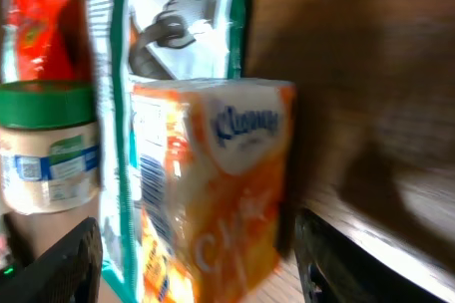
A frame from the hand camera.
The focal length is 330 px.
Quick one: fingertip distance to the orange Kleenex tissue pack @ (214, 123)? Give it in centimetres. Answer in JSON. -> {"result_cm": 4}
